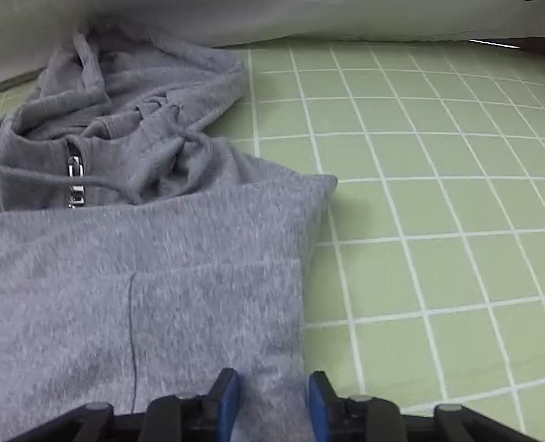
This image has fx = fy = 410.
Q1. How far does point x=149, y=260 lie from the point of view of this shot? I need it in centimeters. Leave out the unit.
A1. 18.8

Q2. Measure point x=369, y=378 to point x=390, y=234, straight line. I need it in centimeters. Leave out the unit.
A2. 8.4

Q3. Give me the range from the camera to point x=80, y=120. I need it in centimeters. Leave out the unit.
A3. 24.9

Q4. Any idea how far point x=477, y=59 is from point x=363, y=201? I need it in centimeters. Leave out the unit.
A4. 25.9

